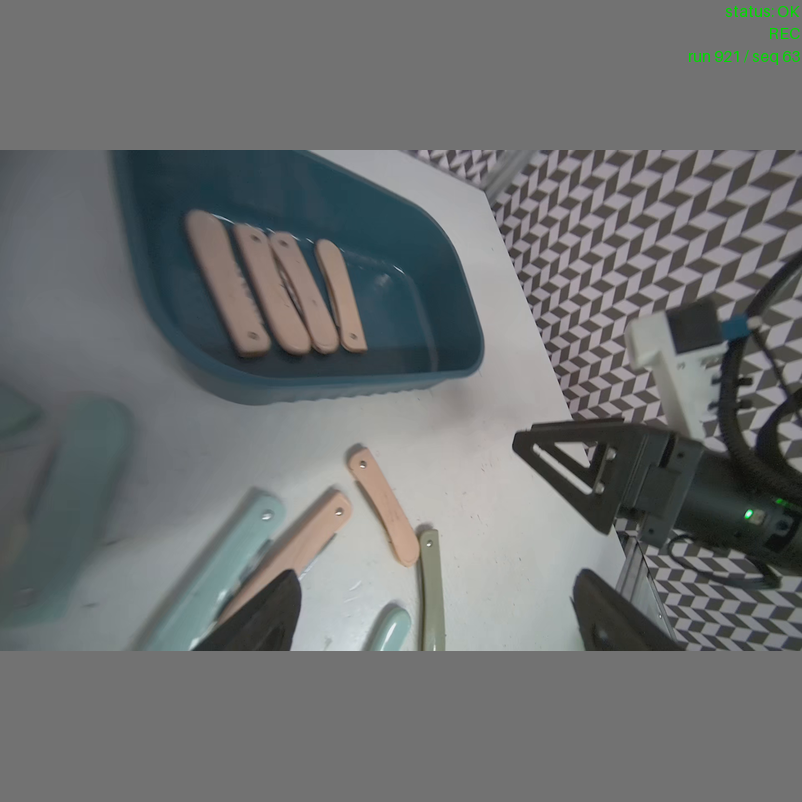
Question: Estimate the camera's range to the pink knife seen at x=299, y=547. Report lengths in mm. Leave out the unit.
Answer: 187

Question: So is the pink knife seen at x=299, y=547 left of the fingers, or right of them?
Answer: left

